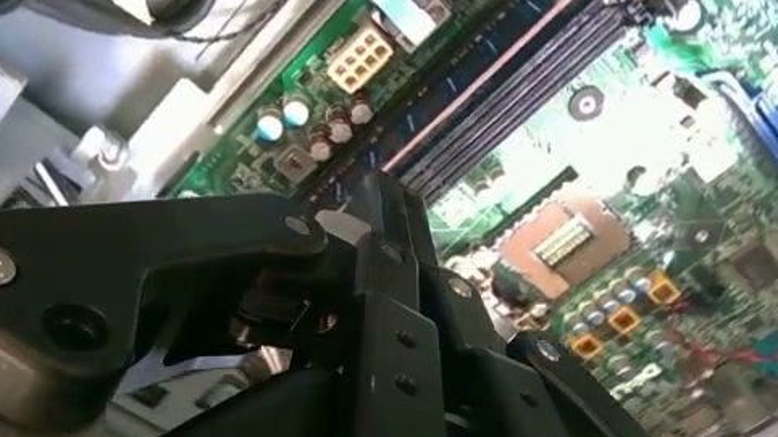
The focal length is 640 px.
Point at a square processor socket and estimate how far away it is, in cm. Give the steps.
Location: (570, 236)
Edge pixels: (526, 276), (606, 208)
Apparent size = √((606 - 526)² + (276 - 208)²) = 105 px
True size ≈ 3.9 cm
Depth = focal length · true size / apparent size = 640 · 3.9 / 105 = 23.8 cm
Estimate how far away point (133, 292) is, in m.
0.077
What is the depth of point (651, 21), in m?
0.183
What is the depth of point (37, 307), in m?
0.068
